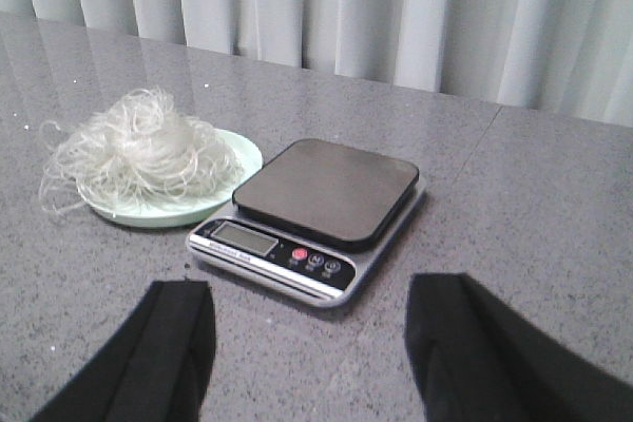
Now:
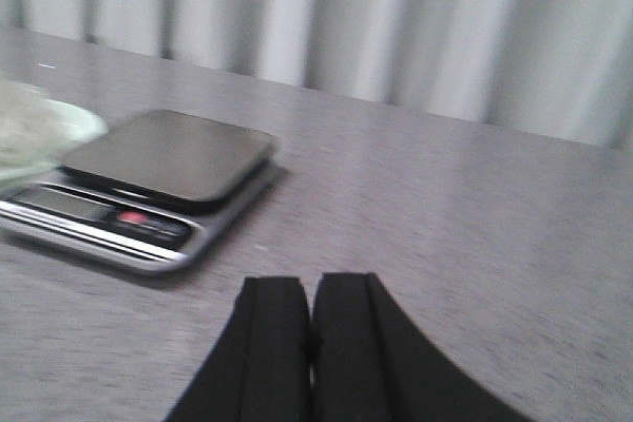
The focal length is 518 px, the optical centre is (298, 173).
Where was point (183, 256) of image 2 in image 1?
[347, 295]
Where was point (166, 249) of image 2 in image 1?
[332, 287]
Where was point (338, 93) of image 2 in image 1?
[474, 96]
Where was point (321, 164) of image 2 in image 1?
[462, 186]
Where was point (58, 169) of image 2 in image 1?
[234, 203]
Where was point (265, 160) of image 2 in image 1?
[410, 193]
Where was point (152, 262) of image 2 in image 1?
[320, 299]
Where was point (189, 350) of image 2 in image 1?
[356, 382]
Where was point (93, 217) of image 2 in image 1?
[269, 253]
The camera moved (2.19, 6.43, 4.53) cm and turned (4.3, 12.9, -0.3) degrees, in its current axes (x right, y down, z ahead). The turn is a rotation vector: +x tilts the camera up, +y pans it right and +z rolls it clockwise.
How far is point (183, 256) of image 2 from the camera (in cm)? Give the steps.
Match in image 1: (347, 295)
Lens distortion: small
Without the rotation = (347, 295) rotated by (-4.3, -12.9, 0.3) degrees = (229, 338)
Parallax in y = 338 − 256 = 82 px
Pixels from centre = 338 − 173 = 165 px
Depth = (focal length × move down − pixels from centre × move ahead) ÷ parallax = (518 × 6.43 − 165 × 4.53) ÷ 82 = (3330.74 − 747.45) ÷ 82 = 2583.29 ÷ 82 = 31.5 cm
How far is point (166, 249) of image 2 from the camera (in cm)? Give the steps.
Match in image 1: (332, 287)
Lens distortion: small
Without the rotation = (332, 287) rotated by (-4.3, -12.9, 0.3) degrees = (213, 330)
Parallax in y = 330 − 249 = 81 px
Pixels from centre = 330 − 173 = 157 px
Depth = (focal length × move down − pixels from centre × move ahead) ÷ parallax = (518 × 6.43 − 157 × 4.53) ÷ 81 = (3330.74 − 711.21) ÷ 81 = 2619.53 ÷ 81 = 32.3 cm
